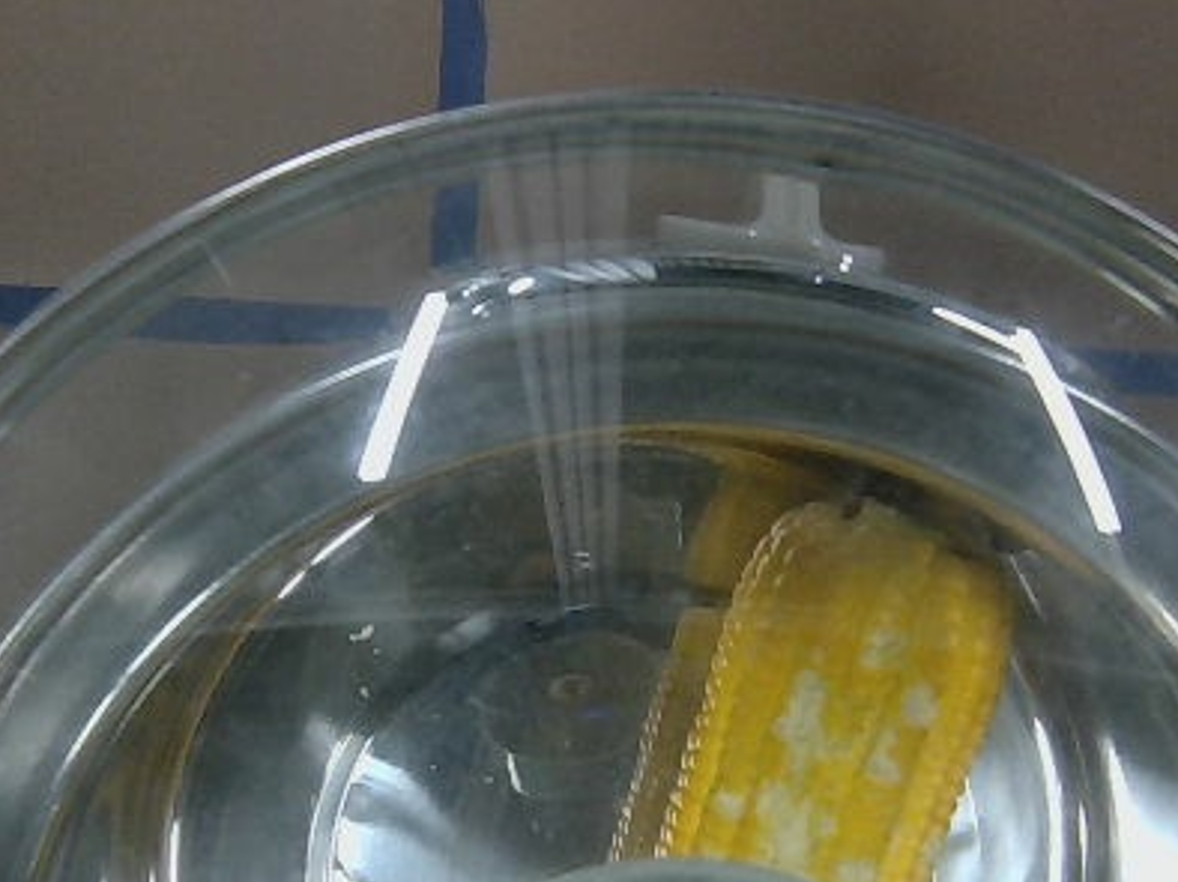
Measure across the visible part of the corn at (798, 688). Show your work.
Actual span ≈ 6.1 cm
Edges: (673, 648), (975, 746)
Span in the image = √((975 - 673)² + (746 - 648)²) = 318 px
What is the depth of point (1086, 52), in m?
0.311
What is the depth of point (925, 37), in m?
0.309
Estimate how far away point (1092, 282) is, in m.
0.190
